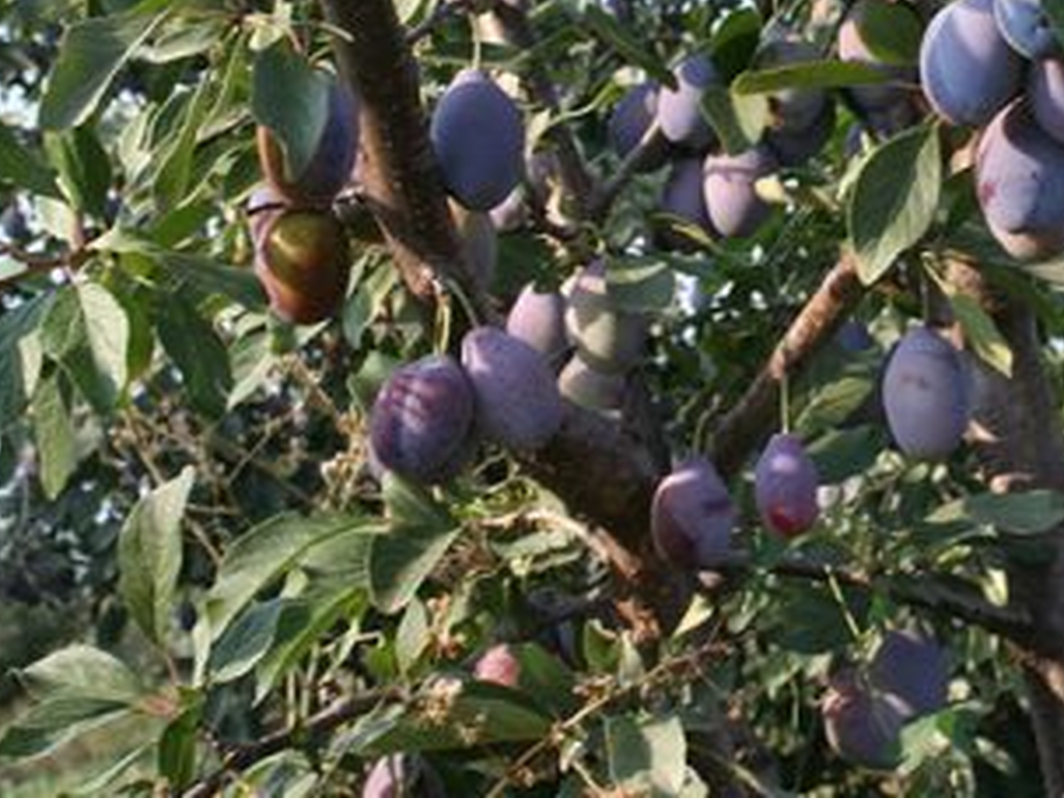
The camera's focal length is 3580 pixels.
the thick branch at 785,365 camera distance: 1.37 meters
